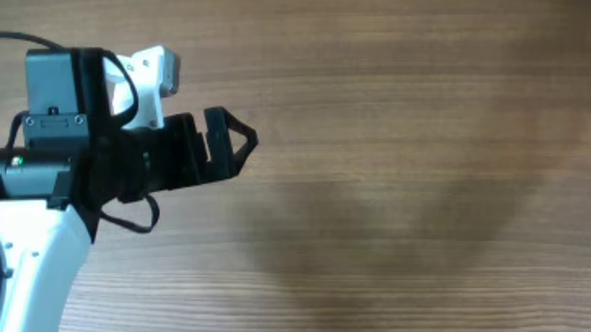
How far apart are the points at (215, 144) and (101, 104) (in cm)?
11.2
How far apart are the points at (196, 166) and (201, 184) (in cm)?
1.8
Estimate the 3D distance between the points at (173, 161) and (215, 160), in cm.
3.8
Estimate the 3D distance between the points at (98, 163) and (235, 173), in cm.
15.6
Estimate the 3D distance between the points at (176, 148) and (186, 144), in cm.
1.3
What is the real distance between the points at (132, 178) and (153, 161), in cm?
2.7
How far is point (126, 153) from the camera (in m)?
0.629
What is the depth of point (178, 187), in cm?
68.3
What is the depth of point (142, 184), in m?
0.655
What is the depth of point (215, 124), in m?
0.681
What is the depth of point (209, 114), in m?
0.683
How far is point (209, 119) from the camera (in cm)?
68.4
